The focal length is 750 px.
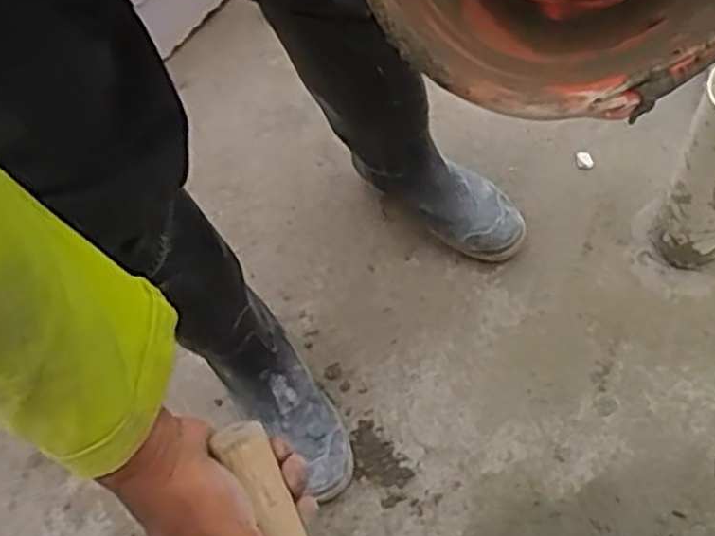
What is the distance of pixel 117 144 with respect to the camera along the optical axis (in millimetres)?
541

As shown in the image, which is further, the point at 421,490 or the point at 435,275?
the point at 435,275

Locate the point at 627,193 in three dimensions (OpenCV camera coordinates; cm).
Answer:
(34.9, -9.8, 92.4)

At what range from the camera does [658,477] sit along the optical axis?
752 millimetres

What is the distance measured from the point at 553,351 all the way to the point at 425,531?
24.7 centimetres

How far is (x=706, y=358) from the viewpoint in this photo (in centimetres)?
80.0

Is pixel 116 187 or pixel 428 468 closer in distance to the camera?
pixel 116 187

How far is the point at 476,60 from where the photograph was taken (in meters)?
0.497

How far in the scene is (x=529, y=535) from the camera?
0.754 metres

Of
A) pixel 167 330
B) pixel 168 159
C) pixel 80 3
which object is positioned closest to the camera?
pixel 167 330

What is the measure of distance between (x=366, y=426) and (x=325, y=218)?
0.938 ft

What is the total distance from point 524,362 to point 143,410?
1.740ft

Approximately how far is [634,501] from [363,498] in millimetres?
292

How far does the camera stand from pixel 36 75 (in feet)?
1.654

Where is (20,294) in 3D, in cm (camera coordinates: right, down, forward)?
(-13.4, 1.2, 34.7)

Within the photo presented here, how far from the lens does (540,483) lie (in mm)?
779

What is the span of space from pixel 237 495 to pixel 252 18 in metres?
0.860

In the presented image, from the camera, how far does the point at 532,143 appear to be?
3.268 ft

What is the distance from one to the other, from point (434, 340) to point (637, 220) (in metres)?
0.303

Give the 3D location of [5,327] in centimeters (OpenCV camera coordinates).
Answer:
(-13.9, 2.5, 34.4)

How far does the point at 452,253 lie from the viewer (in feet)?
3.040

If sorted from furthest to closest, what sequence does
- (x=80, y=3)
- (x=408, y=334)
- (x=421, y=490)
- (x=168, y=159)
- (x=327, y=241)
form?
(x=327, y=241) > (x=408, y=334) > (x=421, y=490) > (x=168, y=159) > (x=80, y=3)
